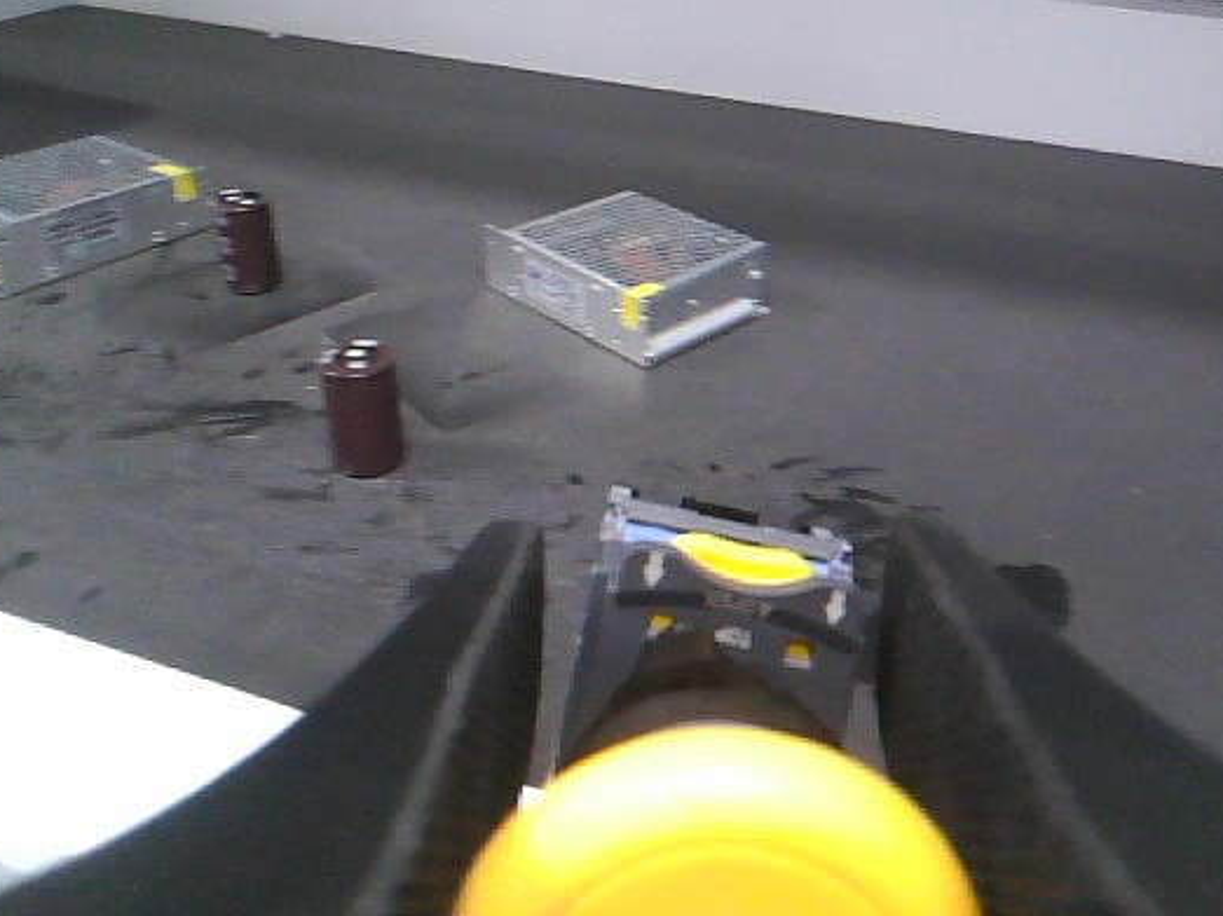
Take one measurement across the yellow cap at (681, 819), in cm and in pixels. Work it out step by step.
Physical size ≈ 2.5 cm
Edge pixels: (511, 819), (926, 819)
Apparent size = 926 - 511 = 415 px
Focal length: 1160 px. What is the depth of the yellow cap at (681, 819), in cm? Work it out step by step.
Depth = focal length * physical size / apparent size = 1160 * 2.5 / 415 = 7.0 cm
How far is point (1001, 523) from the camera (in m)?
0.484
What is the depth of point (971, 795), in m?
0.071
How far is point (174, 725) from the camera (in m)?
0.346
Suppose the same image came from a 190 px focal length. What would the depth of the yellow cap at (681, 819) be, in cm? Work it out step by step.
Depth = focal length * physical size / apparent size = 190 * 2.5 / 415 = 1.1 cm
